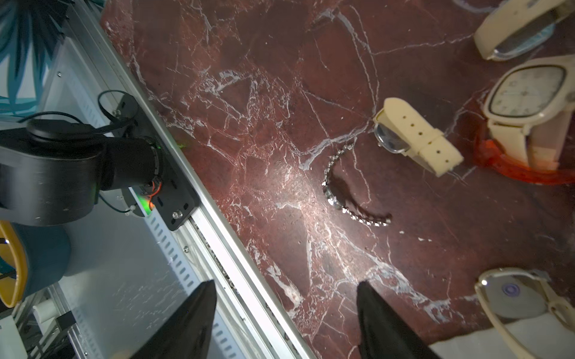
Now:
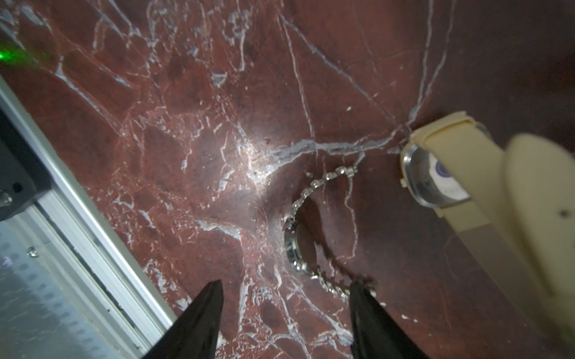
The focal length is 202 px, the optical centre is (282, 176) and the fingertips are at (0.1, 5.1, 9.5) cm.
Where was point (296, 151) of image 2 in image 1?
[321, 147]
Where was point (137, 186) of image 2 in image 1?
[242, 192]
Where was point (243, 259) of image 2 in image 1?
[305, 222]
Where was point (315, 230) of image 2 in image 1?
[343, 190]
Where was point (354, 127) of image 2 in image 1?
[347, 126]
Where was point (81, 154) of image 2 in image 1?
[215, 182]
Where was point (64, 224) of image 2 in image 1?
[203, 227]
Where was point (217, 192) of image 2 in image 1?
[284, 182]
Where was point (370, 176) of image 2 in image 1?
[363, 148]
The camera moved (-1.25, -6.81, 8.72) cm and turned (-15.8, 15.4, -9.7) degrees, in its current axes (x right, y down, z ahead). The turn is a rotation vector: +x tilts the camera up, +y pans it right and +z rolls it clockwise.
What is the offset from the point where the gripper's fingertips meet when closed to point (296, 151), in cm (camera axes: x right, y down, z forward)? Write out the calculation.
Match in image 1: (321, 147)
Lens distortion: small
With the camera's turn undone = (321, 147) rotated by (15.8, -15.4, 9.7) degrees = (277, 90)
Disparity in y = 90 − 151 = -61 px
Pixels from centre = 90 − 176 = -86 px
Depth = (focal length × move down − pixels from centre × move ahead) / disparity = (202 × (-6.81) − (-86) × 8.72) / (-61) = (-1375.62 − (-749.92)) / (-61) = -625.7 / (-61) = 10.3 cm
Right of the camera = (x − centre x) × depth / focal length = (296 − 282) × 10.3 / 202 = 0.7 cm
Down from the camera = (y − centre y) × depth / focal length = (151 − 176) × 10.3 / 202 = -1.3 cm
Offset = (right, down, depth) − fingertips = (0.7, -1.3, 10.3) − (0.1, 5.1, 9.5) = (0.6, -6.4, 0.8) cm
Would the fingertips close on that exact spot? no
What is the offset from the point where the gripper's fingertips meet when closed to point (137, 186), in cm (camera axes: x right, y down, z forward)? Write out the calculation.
Match in image 1: (242, 192)
Lens distortion: small
With the camera's turn undone = (242, 192) rotated by (15.8, -15.4, 9.7) degrees = (182, 121)
Disparity in y = 121 − 186 = -65 px
Pixels from centre = 121 − 176 = -55 px
Depth = (focal length × move down − pixels from centre × move ahead) / disparity = (202 × (-6.81) − (-55) × 8.72) / (-65) = (-1375.62 − (-479.6)) / (-65) = -896.02 / (-65) = 13.8 cm
Right of the camera = (x − centre x) × depth / focal length = (137 − 282) × 13.8 / 202 = -9.9 cm
Down from the camera = (y − centre y) × depth / focal length = (186 − 176) × 13.8 / 202 = 0.7 cm
Offset = (right, down, depth) − fingertips = (-9.9, 0.7, 13.8) − (0.1, 5.1, 9.5) = (-10.0, -4.4, 4.3) cm
Would the fingertips close on that exact spot? no
